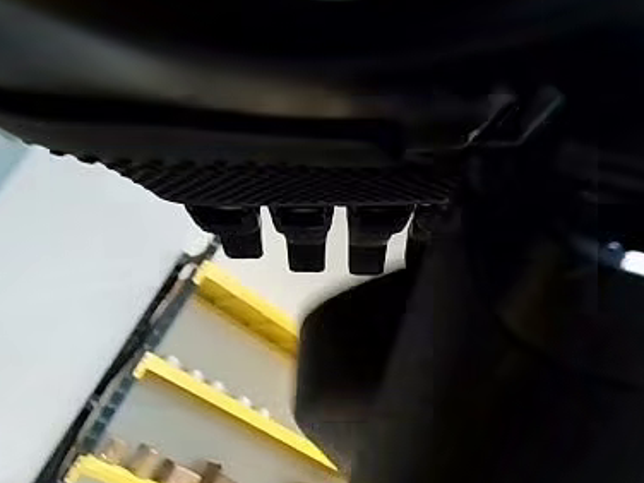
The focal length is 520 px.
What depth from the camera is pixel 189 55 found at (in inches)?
2.41

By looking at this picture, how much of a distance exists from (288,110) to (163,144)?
0.68 inches

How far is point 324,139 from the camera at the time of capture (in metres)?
0.068

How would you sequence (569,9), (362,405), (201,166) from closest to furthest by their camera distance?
(569,9)
(201,166)
(362,405)

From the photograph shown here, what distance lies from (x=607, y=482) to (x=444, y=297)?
0.034 metres

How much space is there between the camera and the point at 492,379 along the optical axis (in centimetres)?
6.8

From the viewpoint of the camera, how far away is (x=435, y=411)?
0.247ft

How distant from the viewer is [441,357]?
7.4 cm

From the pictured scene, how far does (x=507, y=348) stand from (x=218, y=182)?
5.0cm

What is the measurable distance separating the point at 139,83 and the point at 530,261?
52 mm

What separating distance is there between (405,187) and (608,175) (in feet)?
0.093

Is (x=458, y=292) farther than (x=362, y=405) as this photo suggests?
No

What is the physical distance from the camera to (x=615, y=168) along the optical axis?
6.7cm

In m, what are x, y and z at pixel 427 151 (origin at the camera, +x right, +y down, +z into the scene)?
(0.013, -0.011, 0.067)

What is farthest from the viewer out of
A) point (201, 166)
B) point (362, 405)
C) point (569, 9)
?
point (362, 405)

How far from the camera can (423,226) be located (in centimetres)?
10.5

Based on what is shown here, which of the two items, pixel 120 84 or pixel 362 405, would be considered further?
pixel 362 405

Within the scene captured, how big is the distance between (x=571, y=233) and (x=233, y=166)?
46 millimetres

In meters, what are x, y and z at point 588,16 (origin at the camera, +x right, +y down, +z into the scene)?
(0.027, -0.023, 0.056)

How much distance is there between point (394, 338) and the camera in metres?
0.095

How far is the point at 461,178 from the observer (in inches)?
2.87

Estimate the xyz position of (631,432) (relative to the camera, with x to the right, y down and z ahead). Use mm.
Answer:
(41, 25, 65)
